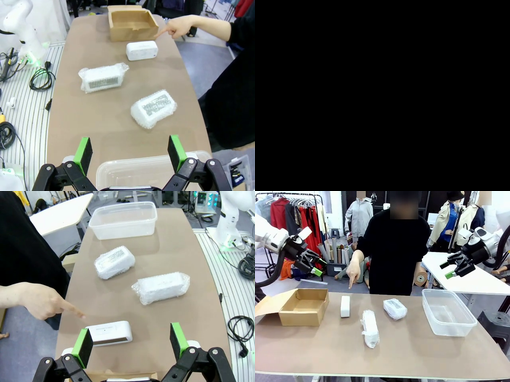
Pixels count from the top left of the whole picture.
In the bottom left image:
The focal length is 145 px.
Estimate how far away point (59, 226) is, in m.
0.908
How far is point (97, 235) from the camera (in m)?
0.675
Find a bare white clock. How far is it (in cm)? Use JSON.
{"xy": [109, 332], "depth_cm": 38.6}
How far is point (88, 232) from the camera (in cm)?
77.9
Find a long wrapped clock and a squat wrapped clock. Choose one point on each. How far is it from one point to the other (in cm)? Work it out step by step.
Long wrapped clock: at (160, 286), depth ≈ 43.2 cm
Squat wrapped clock: at (114, 262), depth ≈ 53.3 cm
Offset in the image plane ≈ 17.8 cm
Depth offset = 53.3 − 43.2 = 10.1 cm
Distance = √(offset in the image plane² + depth offset²) = √(17.8² + 10.1²) = 20.5 cm
